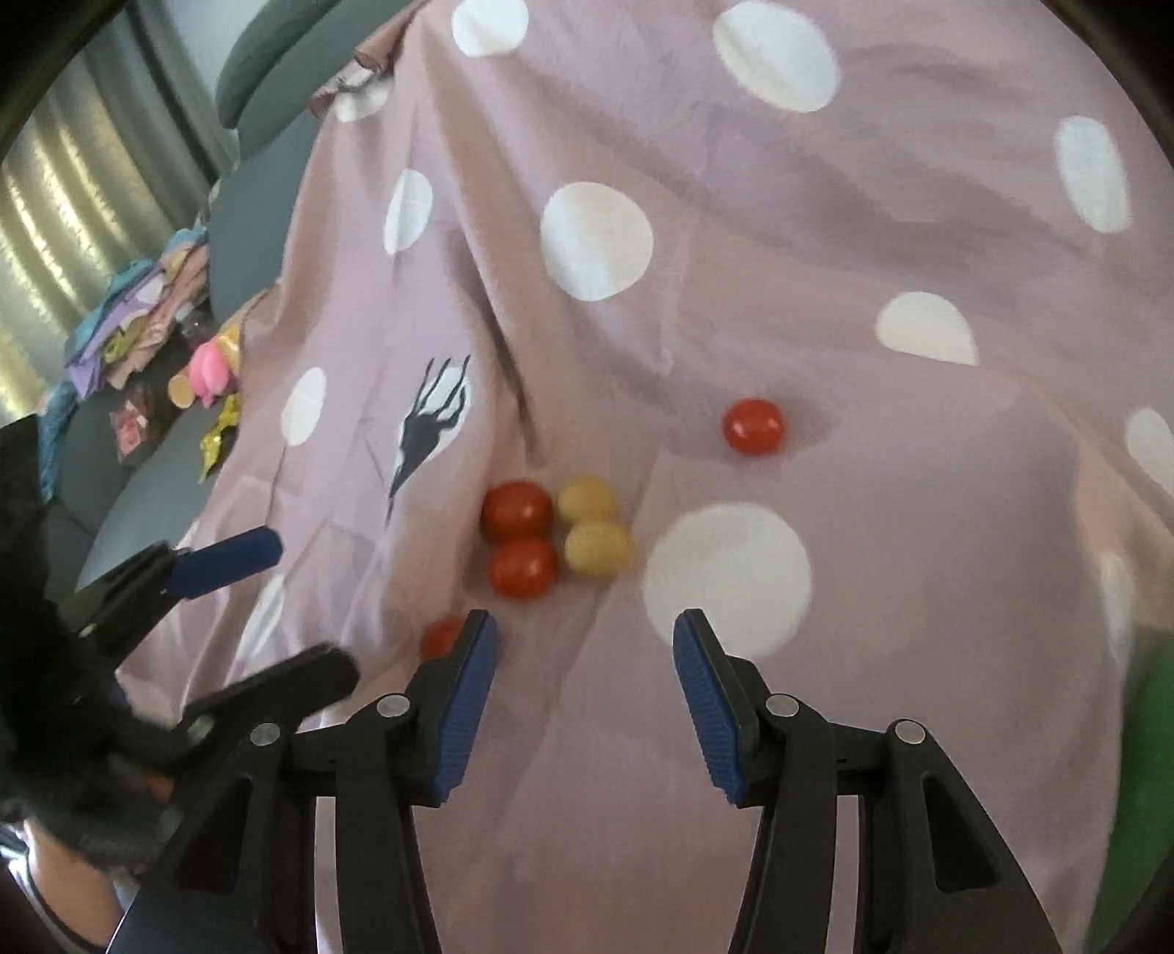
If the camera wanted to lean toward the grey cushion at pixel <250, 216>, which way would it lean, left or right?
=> left
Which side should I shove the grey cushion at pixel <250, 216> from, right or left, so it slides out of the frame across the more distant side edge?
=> left
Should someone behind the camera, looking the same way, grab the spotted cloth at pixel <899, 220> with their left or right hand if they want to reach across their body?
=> left
